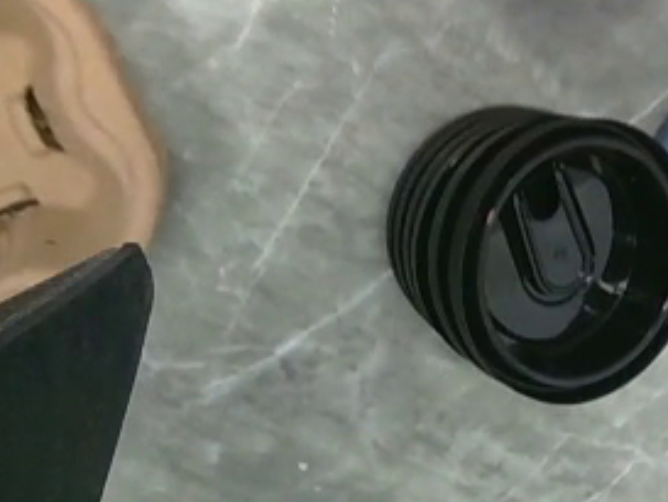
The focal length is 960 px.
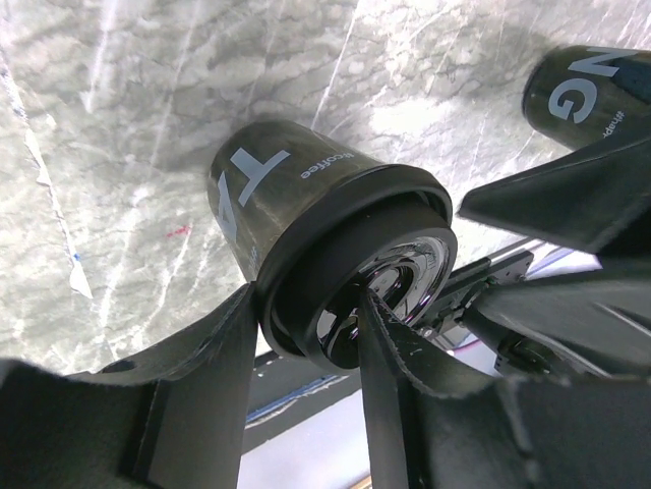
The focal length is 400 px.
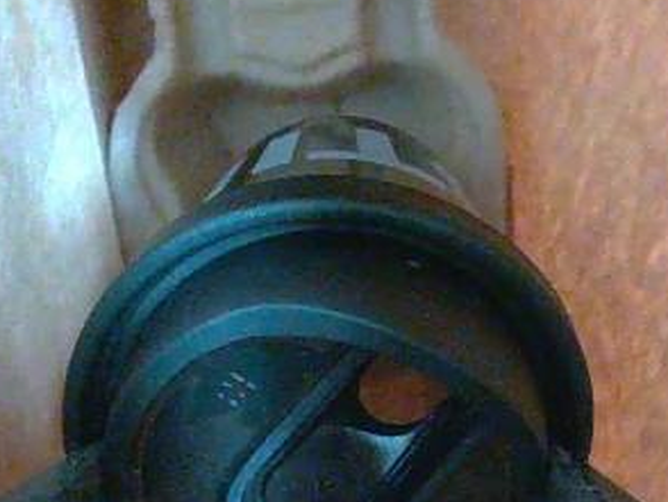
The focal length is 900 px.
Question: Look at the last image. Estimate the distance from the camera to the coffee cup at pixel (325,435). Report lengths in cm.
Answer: roughly 13.8cm

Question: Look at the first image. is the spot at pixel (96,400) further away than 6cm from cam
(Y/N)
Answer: Y

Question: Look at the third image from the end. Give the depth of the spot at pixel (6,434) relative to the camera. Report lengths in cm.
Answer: roughly 11.0cm

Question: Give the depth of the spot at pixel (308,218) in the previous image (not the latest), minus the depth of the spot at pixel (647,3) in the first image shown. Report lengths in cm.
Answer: -23.8cm

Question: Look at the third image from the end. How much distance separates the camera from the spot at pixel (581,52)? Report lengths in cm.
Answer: roughly 36.1cm

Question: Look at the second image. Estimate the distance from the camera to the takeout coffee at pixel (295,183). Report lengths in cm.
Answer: roughly 14.3cm

